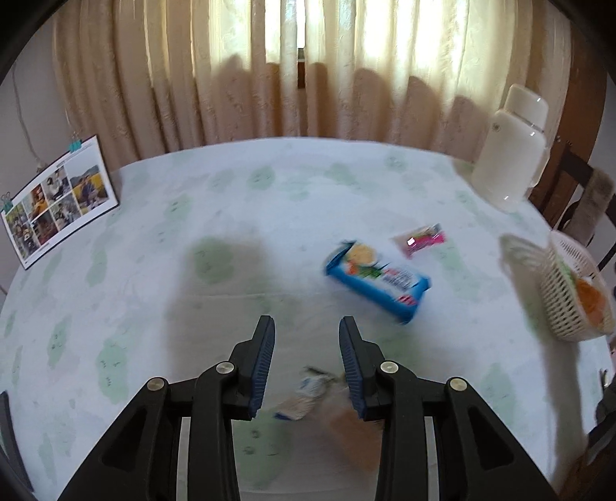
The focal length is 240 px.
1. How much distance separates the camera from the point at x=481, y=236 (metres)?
0.281
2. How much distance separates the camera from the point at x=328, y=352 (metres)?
0.182
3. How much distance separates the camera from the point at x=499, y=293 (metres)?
0.215
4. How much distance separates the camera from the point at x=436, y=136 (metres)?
0.742
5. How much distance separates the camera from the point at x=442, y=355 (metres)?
0.175
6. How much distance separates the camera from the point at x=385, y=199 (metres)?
0.319
